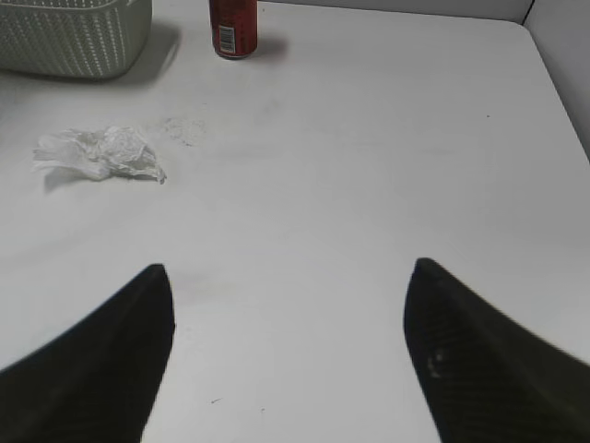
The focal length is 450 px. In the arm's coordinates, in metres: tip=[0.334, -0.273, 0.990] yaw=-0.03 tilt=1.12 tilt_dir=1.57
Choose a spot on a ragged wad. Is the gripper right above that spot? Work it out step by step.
Ragged wad: pixel (100, 153)
Going straight down, the gripper lands: below the picture
Offset right in the picture ~ -0.186 m
Offset up in the picture ~ 0.252 m
Picture right, in the arm's axes = (cos(yaw), sin(yaw)) = (cos(-0.03), sin(-0.03)) = (1.000, -0.030)
Picture up, in the arm's axes = (-sin(yaw), cos(yaw)) = (0.030, 1.000)
Move = offset right * picture right + offset up * picture up = -0.186 * (1.000, -0.030) + 0.252 * (0.030, 1.000) = (-0.178, 0.258) m
Goal = tip + move = (0.334, -0.273) + (-0.178, 0.258) = (0.156, -0.015) m
Length of the move = sqrt((-0.178)**2 + 0.258**2) = 0.313 m
Lined up (within 0.02 m)? 0.313 >= 0.02, so no
